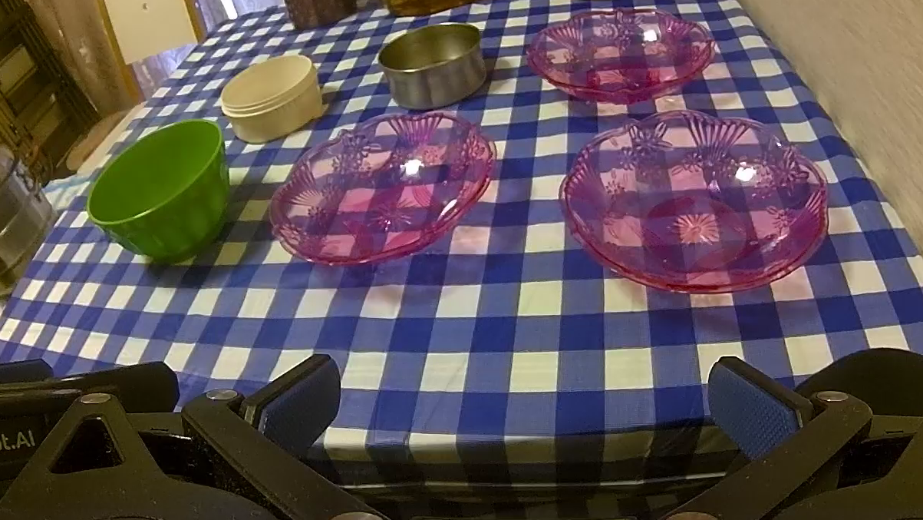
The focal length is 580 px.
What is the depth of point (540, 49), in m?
0.563
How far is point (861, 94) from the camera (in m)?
0.417
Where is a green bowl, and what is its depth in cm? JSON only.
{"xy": [164, 165], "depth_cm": 49.2}
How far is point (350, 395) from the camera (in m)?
0.335
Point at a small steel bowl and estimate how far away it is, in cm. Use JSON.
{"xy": [446, 74], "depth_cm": 55.1}
